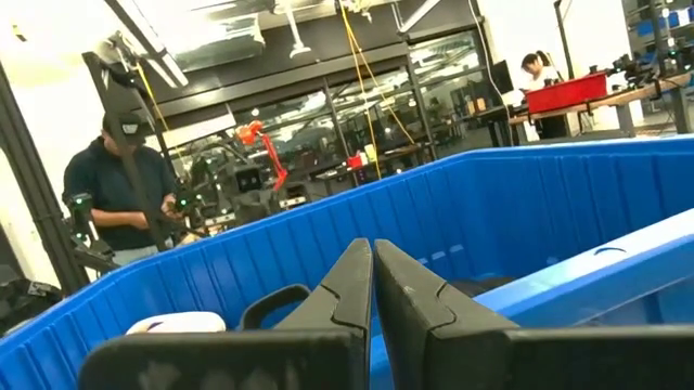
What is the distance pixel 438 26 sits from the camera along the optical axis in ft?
16.75

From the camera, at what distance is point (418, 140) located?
5188 millimetres

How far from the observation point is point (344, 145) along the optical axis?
16.667ft

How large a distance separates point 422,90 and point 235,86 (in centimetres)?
267.8

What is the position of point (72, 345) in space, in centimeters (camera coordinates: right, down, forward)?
(-27.5, 15.4, 35.4)

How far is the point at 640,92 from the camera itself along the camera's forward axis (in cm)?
276.1

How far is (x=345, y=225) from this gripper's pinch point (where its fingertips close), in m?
0.43

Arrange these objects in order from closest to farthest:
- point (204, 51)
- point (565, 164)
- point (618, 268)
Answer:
point (618, 268), point (565, 164), point (204, 51)

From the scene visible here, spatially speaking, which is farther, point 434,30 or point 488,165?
point 434,30

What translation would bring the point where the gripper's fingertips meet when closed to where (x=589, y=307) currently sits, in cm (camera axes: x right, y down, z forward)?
(7.4, 2.2, 1.3)

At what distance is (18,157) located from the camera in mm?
622

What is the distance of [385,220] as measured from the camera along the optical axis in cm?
54.3

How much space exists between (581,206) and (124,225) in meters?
2.13

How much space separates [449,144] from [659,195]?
16.567ft

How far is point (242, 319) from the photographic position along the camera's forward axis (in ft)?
1.33

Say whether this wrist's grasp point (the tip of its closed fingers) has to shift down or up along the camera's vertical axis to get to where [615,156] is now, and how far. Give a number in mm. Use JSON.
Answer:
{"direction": "up", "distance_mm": 51}

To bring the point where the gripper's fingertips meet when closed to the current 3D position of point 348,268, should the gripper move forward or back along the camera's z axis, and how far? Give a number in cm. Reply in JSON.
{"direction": "back", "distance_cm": 2.7}

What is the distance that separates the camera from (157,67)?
3.65m

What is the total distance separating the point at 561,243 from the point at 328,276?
42.7 cm

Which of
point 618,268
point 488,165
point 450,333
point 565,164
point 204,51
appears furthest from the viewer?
point 204,51

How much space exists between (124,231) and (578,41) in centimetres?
475.3

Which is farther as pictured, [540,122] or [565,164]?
[540,122]

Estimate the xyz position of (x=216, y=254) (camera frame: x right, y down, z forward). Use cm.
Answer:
(-18.4, 8.8, 50.5)

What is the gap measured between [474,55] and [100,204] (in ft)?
16.58

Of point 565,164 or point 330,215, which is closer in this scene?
point 565,164

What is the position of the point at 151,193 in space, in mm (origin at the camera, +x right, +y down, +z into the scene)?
(-1138, 7, 2070)

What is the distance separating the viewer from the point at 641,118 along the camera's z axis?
3080 mm
